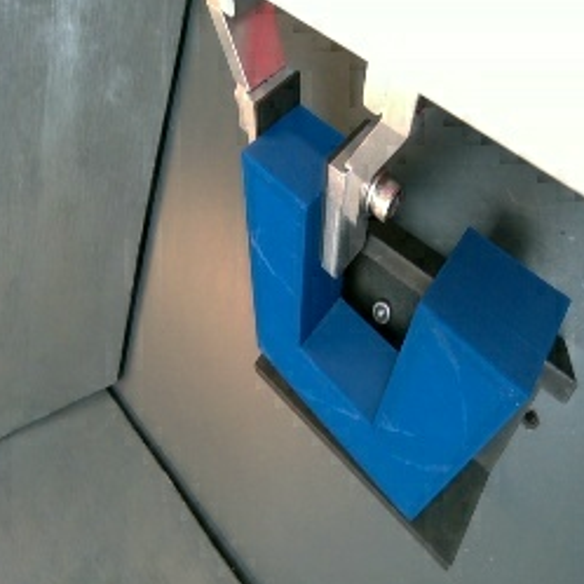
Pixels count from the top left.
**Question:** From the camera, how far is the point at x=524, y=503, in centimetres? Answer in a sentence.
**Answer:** I'd estimate 17.5 centimeters.

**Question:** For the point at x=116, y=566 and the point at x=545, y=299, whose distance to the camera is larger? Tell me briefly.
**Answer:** The point at x=116, y=566, I'd say.

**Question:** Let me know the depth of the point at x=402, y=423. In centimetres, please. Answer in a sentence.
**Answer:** It's about 13.0 centimeters away.

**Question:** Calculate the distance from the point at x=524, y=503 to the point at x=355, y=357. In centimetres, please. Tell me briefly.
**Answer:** 10.0 centimeters

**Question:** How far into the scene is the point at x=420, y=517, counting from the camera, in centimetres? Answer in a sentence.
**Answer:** I'd estimate 16.8 centimeters.

